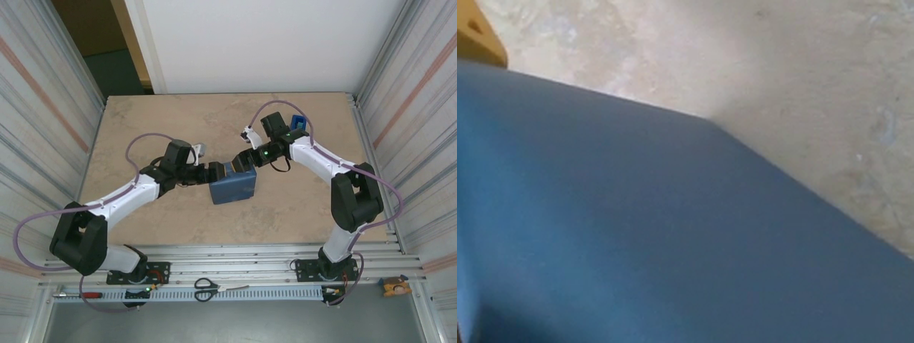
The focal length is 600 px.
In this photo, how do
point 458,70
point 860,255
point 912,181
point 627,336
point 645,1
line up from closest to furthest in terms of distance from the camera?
point 627,336 → point 458,70 → point 860,255 → point 912,181 → point 645,1

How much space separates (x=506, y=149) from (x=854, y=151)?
140 millimetres

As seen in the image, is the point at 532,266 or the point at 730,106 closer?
the point at 532,266

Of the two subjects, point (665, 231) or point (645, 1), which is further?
point (645, 1)

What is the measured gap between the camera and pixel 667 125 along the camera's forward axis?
19.0cm

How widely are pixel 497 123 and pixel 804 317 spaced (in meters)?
0.068

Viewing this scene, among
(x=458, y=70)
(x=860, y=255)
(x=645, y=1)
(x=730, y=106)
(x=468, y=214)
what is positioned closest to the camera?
(x=468, y=214)

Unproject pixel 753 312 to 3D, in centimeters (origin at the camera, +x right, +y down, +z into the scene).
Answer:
(1.1, 2.3, 10.1)

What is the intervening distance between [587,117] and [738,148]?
0.088 m

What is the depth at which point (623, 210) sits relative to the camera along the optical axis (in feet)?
0.360

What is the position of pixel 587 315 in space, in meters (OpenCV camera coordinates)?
(-0.014, 0.020, 0.086)

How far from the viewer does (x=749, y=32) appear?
24.3cm

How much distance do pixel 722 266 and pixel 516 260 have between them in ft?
0.120

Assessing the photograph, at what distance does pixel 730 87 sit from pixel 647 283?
0.166 meters

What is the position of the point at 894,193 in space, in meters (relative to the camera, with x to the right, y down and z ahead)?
(0.073, 0.008, 0.205)

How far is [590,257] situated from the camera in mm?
93

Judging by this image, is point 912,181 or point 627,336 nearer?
point 627,336

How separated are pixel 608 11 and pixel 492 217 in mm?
208

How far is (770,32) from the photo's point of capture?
237 millimetres

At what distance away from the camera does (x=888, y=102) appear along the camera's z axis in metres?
0.208

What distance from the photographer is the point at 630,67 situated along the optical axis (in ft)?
0.918

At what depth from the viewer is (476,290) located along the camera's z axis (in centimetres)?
9.9

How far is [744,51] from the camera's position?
24.4cm
